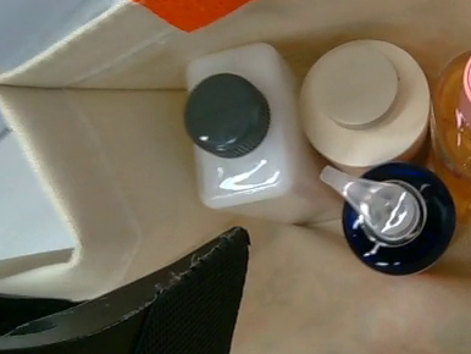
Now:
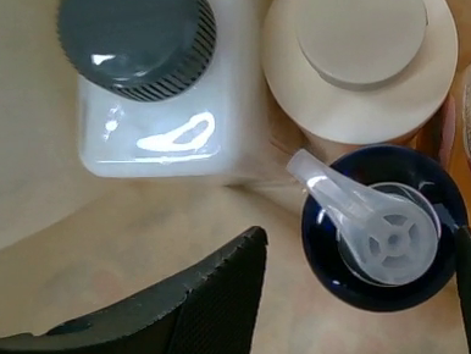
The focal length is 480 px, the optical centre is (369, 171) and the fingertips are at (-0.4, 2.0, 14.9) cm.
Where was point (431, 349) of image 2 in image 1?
[467, 325]
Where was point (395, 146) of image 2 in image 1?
[397, 161]
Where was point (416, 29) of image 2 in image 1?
[391, 83]
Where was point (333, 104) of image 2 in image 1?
[351, 142]
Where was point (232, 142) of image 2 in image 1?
[288, 174]
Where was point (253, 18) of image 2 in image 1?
[291, 98]
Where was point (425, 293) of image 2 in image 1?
[430, 256]
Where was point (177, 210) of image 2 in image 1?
[262, 247]
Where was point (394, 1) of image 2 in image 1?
[376, 69]
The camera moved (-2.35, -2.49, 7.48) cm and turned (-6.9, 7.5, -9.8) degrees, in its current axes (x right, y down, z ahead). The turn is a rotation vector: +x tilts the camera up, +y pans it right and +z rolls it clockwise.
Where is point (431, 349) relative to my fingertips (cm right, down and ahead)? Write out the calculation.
In image 1: (467, 325)
Lens distortion: small
With the camera's turn undone = (467, 325) rotated by (6.9, -7.5, 9.8) degrees = (380, 270)
Parallax in y = 270 - 349 = -79 px
Pixels from centre = 270 - 171 = 99 px
Depth = (focal length * move down - pixels from centre * move ahead) / parallax = (480 * (-2.49) - 99 * 7.48) / (-79) = (-1195.2 - 740.52) / (-79) = -1935.72 / (-79) = 24.5 cm
Right of the camera = (x - centre x) * depth / focal length = (431 - 369) * 24.5 / 480 = 3.2 cm
Down from the camera = (y - centre y) * depth / focal length = (349 - 171) * 24.5 / 480 = 9.1 cm
From the fingertips = (right, down, depth) - fingertips = (3.2, 9.1, 24.5) - (-0.4, 2.0, 14.9) = (3.6, 7.1, 9.6) cm
Would the fingertips close on that exact spot? no
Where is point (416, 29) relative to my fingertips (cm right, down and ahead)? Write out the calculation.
In image 1: (391, 83)
Lens distortion: small
With the camera's turn undone = (391, 83) rotated by (6.9, -7.5, 9.8) degrees = (348, 22)
Parallax in x = 348 - 416 = -68 px
Pixels from centre = 348 - 369 = -21 px
Depth = (focal length * move right - pixels from centre * move ahead) / parallax = (480 * (-2.35) - (-21) * 7.48) / (-68) = (-1128 - (-157.08)) / (-68) = -970.92 / (-68) = 14.3 cm
Right of the camera = (x - centre x) * depth / focal length = (416 - 369) * 14.3 / 480 = 1.4 cm
Down from the camera = (y - centre y) * depth / focal length = (29 - 171) * 14.3 / 480 = -4.2 cm
From the fingertips = (right, down, depth) - fingertips = (1.4, -4.2, 14.3) - (-0.4, 2.0, 14.9) = (1.8, -6.2, -0.6) cm
Would the fingertips close on that exact spot? no
